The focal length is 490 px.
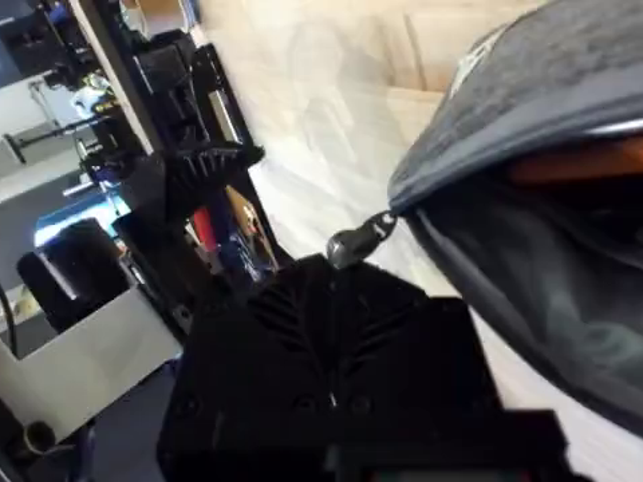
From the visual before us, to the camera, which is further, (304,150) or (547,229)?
(304,150)

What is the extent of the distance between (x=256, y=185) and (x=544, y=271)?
722 millimetres

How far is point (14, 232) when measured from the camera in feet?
10.66

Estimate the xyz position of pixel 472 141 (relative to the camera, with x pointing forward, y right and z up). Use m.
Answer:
(0.158, 0.049, 0.032)

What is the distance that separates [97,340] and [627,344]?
0.982ft

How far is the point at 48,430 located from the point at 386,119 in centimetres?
29.8

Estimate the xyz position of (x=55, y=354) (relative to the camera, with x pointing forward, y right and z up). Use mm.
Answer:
(312, -167, -71)

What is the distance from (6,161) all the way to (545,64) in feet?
13.41

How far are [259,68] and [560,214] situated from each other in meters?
0.43

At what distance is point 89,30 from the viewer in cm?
164.8

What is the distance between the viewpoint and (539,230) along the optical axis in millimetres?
179

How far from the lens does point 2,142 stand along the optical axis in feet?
11.38

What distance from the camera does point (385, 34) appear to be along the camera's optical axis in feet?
1.00

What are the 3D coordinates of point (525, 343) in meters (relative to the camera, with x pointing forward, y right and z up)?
(0.159, 0.067, -0.033)

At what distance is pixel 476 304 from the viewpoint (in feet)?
0.57

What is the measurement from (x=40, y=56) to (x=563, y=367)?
2428 mm

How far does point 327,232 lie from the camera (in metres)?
0.63

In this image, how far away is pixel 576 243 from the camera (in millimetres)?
175

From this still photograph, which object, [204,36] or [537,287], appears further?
[204,36]

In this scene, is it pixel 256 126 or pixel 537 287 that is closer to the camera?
pixel 537 287

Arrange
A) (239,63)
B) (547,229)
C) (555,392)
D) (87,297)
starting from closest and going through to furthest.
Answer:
(547,229)
(555,392)
(87,297)
(239,63)

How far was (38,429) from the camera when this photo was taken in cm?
29.3

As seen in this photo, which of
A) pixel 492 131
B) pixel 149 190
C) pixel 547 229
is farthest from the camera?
pixel 149 190
